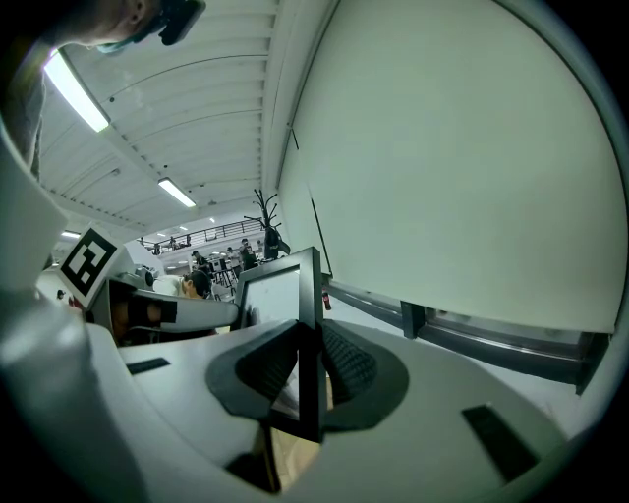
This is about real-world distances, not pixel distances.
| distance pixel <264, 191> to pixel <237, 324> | 144.2 in |
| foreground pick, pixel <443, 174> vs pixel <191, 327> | pixel <191, 327> |
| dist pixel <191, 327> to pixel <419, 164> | 28.1 in |
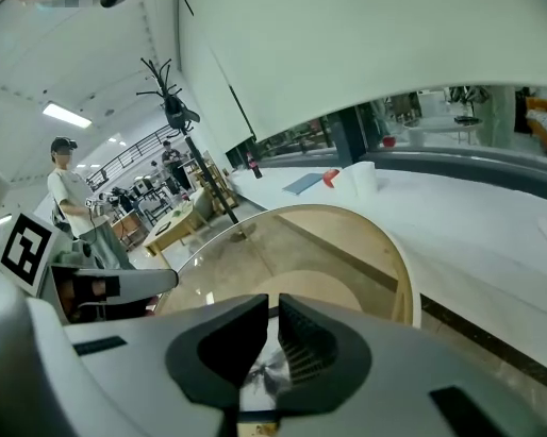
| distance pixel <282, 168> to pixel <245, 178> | 24.0 in |
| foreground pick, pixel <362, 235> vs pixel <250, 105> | pixel <362, 235> |
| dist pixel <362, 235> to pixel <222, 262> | 18.7 in |
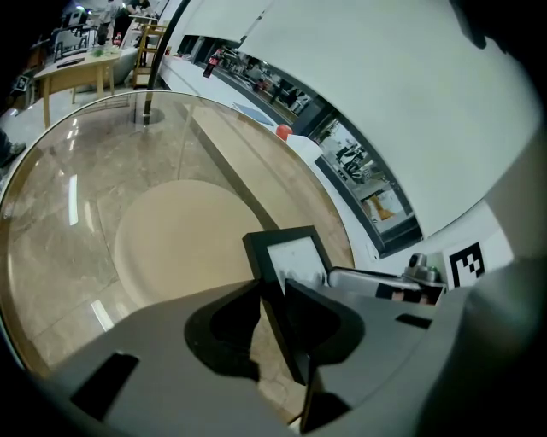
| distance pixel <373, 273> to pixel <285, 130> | 24.6 in |
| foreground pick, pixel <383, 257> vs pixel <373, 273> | pixel <373, 273> |
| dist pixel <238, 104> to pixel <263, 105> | 11.5 in |
